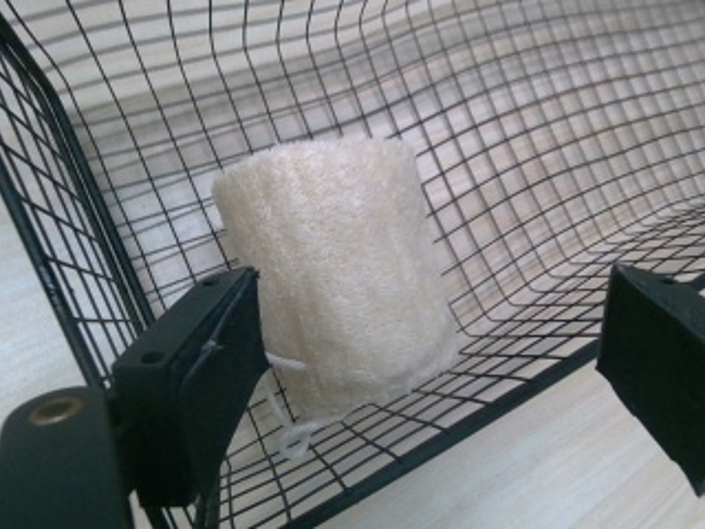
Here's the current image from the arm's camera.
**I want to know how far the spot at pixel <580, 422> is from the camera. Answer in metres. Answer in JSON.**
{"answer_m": 0.217}

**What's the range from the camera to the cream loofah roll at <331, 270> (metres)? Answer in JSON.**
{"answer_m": 0.132}

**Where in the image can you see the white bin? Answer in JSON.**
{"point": null}

